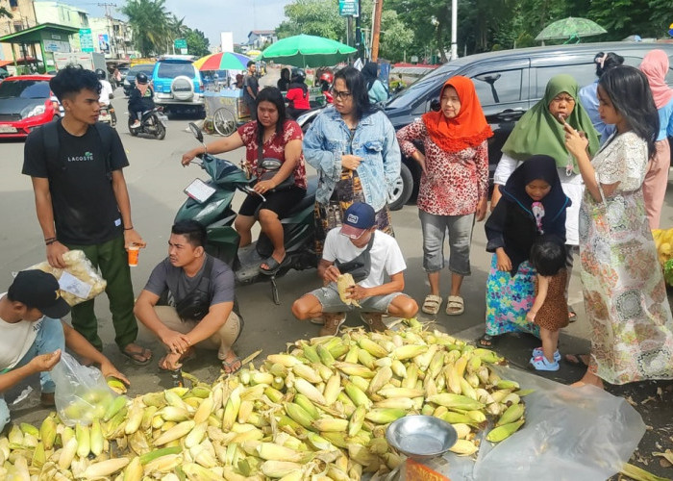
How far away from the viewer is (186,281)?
3.47 metres

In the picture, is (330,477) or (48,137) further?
(48,137)

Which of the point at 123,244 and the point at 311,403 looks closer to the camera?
the point at 311,403

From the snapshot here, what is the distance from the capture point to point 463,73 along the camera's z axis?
702cm

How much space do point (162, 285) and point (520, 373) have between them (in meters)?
2.22

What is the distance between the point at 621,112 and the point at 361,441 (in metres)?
2.08

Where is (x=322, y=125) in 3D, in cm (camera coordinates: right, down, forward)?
(-10, -84, 397)

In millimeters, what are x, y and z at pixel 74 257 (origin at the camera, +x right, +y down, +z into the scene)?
(-1585, 102, 3271)

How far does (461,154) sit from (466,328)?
4.32 ft

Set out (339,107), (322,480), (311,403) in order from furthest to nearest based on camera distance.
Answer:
(339,107) > (311,403) > (322,480)

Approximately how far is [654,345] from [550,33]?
15.0 meters

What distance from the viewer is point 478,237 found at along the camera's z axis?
622 cm

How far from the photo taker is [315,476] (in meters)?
2.18

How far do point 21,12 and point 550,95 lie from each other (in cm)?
6726

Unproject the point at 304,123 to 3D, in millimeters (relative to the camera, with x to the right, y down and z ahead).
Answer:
(-592, -2147, 9938)

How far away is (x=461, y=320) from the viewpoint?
4.25m

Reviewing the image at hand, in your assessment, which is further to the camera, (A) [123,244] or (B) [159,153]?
(B) [159,153]

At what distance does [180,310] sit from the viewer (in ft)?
11.6

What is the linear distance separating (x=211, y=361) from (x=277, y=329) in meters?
0.63

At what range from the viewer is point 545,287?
332 cm

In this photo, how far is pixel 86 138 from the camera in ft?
10.7

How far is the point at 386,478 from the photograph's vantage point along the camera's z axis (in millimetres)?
2180

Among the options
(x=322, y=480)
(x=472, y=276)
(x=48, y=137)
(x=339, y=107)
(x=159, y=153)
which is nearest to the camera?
(x=322, y=480)
